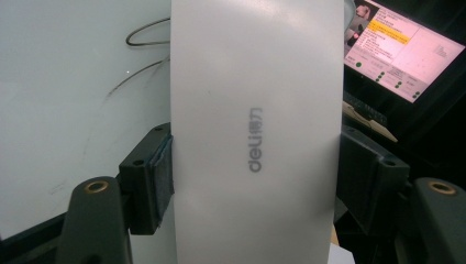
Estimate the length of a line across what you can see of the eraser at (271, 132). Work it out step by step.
Actual size ~ 6.2 cm
Edges: (172, 132), (340, 132)
Apparent size = 340 - 172 = 168 px
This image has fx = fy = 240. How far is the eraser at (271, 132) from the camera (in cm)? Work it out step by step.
Distance from the camera = focal length * actual size / apparent size = 240 * 6.2 / 168 = 8.9 cm
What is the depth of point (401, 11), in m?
1.37
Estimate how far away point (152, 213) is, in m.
0.07
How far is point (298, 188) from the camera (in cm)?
9.1
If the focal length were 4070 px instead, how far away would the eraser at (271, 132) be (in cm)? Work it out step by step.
Distance from the camera = focal length * actual size / apparent size = 4070 * 6.2 / 168 = 150.2 cm
